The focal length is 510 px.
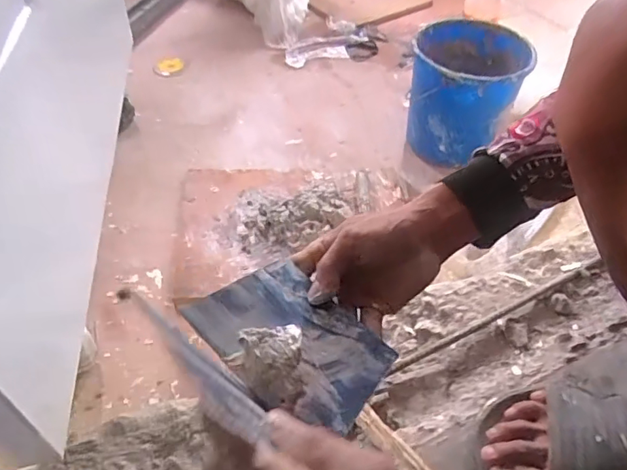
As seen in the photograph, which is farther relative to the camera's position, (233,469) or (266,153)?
(266,153)

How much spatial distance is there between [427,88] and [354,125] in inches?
13.06

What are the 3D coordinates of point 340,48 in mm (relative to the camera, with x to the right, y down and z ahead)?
(86, -592, 1607)

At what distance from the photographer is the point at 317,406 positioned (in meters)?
0.346

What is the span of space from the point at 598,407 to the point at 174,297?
2.267ft

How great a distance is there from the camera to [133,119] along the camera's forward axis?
4.174 feet

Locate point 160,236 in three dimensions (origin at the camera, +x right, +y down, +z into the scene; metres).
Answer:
(-0.315, 0.004, 1.037)

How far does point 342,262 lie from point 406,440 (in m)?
0.221

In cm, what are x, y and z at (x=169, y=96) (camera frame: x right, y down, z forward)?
(-39.4, -37.8, 137.0)

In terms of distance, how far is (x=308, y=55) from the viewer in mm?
1552

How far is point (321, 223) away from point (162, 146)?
473 millimetres

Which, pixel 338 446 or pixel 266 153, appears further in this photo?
pixel 266 153

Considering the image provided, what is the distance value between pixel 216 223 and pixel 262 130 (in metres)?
0.347

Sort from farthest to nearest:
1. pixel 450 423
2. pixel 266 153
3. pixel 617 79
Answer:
pixel 266 153
pixel 450 423
pixel 617 79

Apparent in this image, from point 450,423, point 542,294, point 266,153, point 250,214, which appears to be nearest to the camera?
point 450,423

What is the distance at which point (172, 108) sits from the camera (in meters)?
1.343

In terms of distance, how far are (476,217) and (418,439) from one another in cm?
22.9

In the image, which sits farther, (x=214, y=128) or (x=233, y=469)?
(x=214, y=128)

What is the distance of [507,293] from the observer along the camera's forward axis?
0.650 metres

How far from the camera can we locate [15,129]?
116.1 cm

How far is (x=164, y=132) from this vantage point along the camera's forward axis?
1256 millimetres

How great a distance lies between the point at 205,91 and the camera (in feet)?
4.524

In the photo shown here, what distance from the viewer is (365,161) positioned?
120.7 centimetres
